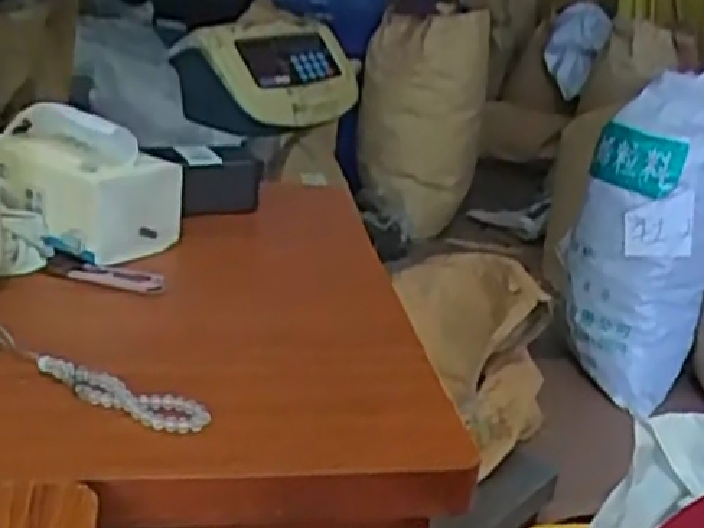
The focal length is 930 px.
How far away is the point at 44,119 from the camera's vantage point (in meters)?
0.702

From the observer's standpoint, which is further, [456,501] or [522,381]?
[522,381]

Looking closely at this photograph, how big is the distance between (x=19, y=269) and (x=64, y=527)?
0.962 feet

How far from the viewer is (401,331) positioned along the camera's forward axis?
0.637 metres

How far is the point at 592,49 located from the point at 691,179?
1.221 meters

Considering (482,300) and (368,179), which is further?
(368,179)

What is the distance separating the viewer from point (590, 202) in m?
1.610

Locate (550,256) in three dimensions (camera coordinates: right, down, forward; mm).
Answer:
(471, -19, 2186)

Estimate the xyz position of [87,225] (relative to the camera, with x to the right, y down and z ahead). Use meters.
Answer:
(-0.187, -0.027, 0.660)

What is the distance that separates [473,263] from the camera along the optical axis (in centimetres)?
137.5

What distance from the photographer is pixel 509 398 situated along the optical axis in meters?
1.336

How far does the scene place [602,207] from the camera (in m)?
1.606

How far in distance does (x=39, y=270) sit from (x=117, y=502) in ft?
0.846

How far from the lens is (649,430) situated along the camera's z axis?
75.5 cm

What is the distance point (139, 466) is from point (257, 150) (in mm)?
775

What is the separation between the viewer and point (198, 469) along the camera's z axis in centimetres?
47.3

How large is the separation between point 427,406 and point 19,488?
228 mm

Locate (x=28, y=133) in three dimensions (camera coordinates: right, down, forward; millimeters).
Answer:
(-255, -103, 738)

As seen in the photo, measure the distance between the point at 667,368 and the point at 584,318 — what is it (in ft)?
0.582

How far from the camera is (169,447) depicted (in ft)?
1.598

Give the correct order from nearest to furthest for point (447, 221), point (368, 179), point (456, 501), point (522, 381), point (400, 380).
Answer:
point (456, 501)
point (400, 380)
point (522, 381)
point (368, 179)
point (447, 221)

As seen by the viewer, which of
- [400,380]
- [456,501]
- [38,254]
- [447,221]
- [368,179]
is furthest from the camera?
[447,221]

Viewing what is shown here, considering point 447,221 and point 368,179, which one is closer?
point 368,179
